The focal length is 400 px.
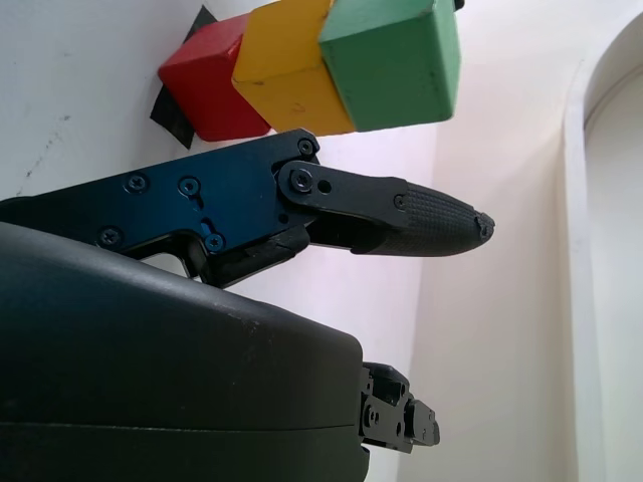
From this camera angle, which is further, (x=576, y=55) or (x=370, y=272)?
(x=576, y=55)

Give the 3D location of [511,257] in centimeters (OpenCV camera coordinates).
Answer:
(33.1, 2.8, 71.6)

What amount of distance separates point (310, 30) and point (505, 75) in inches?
33.16

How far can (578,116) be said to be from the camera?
0.680 meters

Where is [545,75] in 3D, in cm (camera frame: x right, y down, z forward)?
(46.0, -35.6, 83.6)

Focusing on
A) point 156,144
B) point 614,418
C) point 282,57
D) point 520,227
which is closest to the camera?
point 282,57

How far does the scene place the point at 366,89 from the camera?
0.562ft

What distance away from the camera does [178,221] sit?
8.0cm

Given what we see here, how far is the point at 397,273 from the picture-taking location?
613mm

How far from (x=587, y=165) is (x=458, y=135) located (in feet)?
0.831

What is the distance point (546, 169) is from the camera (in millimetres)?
763

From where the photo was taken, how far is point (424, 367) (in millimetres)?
692

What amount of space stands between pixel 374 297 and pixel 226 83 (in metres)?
0.369

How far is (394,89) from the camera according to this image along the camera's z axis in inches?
6.61

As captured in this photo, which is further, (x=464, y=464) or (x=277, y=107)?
(x=464, y=464)

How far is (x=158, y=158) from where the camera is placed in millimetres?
212

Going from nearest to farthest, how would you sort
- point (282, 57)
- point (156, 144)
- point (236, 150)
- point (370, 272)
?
point (236, 150), point (282, 57), point (156, 144), point (370, 272)

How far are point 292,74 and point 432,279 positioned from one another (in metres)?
0.623

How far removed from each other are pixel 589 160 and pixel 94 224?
0.902 metres

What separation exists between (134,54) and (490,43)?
36.42 inches

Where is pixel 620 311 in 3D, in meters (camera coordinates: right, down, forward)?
(0.483, 0.116, 0.650)

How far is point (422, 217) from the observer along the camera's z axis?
104 millimetres

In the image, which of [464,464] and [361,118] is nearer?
[361,118]
